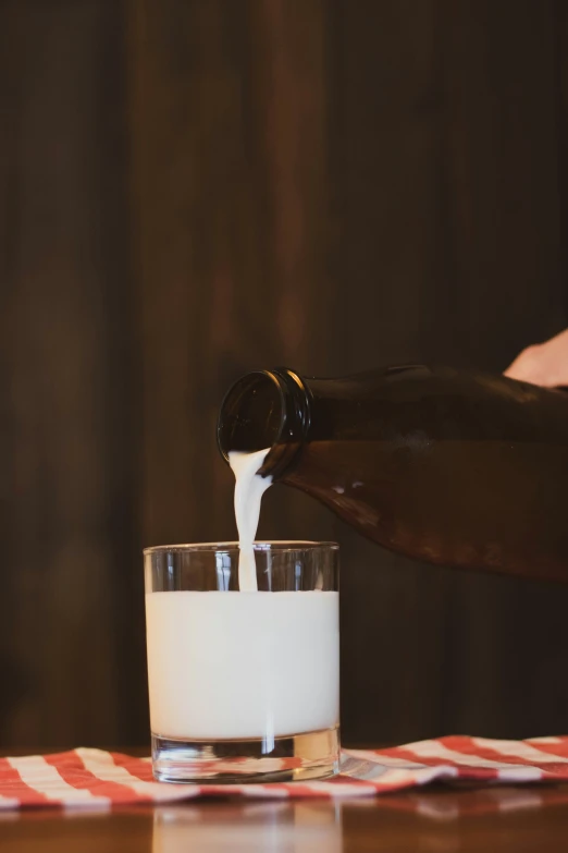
Camera distance of the glass of milk at (244, 663)?
Answer: 73.4 centimetres.
What distance separates the bottle neck at (266, 418) from pixel (285, 423)?
Answer: 3.0 centimetres.
How far away from the viewer does pixel (317, 557) sit?
Answer: 75.2 centimetres.
Camera-to-glass rim at (234, 546) range?
Answer: 74.5 centimetres.
How much distance separates the camera from the bottle neck at (266, 418)?
Answer: 76.6 centimetres.
